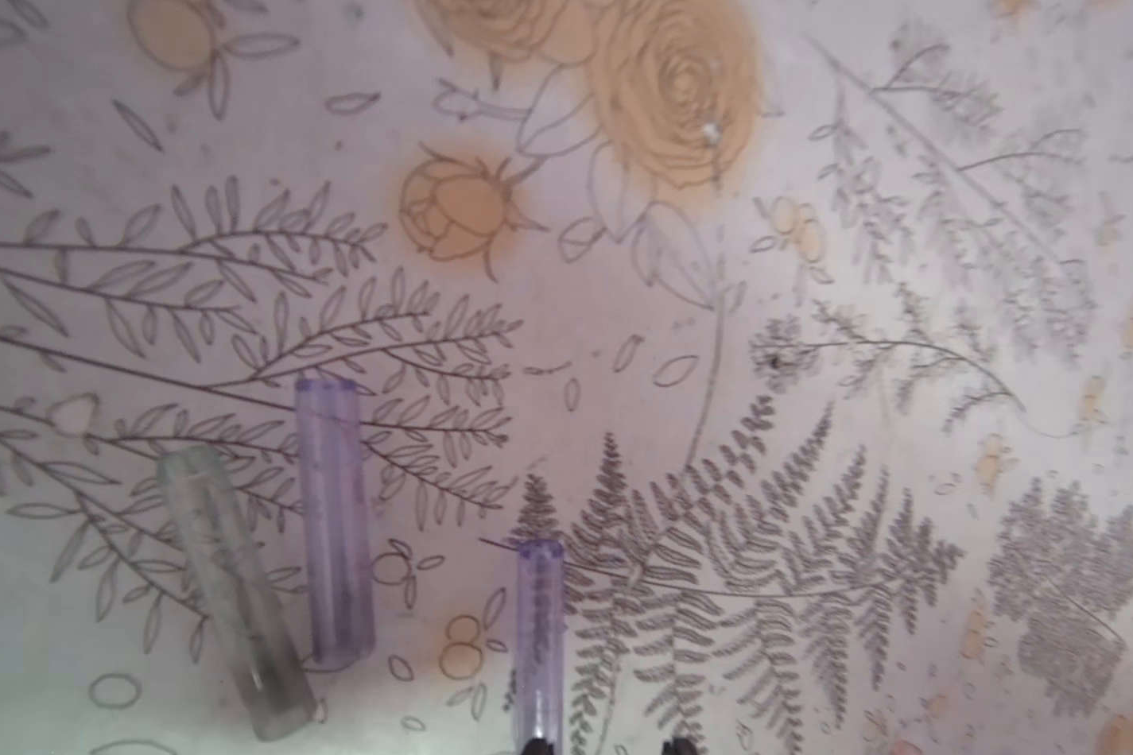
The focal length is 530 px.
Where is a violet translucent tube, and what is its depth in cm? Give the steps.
Pixel: (323, 396)
Endpoints: (325, 379), (346, 665)
Apparent span = √((346 - 325)² + (665 - 379)²) = 287 px
Real span ≈ 4.8 cm
Depth = focal length · real span / apparent span = 530 · 4.8 / 287 = 8.9 cm
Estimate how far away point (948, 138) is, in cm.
14.5
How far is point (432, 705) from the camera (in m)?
0.107
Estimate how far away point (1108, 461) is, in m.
0.207
